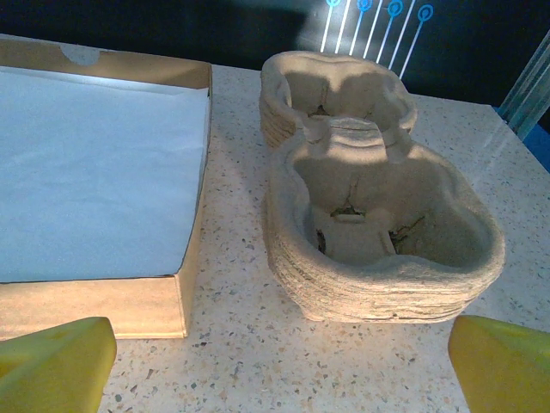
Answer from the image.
Query: Say the depth of the point at (486,50). Answer in a sentence.
Result: Relative to the camera, the point at (486,50) sits at a depth of 16.5 in.
Query: depth from camera for the point at (513,328)
Answer in a sentence.
Result: Measured from the camera, the point at (513,328) is 3.2 in away.
Query: Do you think the point at (305,243) or the stacked pulp carriers seen at (378,232) is closer to the camera? Answer in a sentence. It may not be in the frame, in which case answer "n/a".
Result: Between the point at (305,243) and the stacked pulp carriers seen at (378,232), the one more in the foreground is the point at (305,243).
